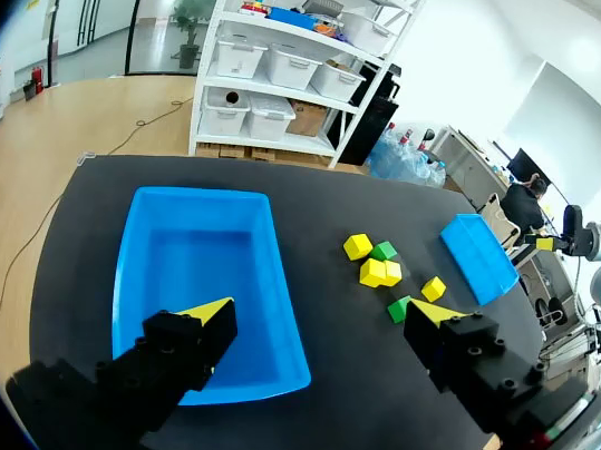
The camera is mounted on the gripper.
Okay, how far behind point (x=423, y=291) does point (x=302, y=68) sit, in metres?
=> 0.808
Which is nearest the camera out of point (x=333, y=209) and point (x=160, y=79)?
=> point (x=333, y=209)
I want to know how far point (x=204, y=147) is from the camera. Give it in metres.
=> 1.485
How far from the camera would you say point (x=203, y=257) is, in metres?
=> 0.285
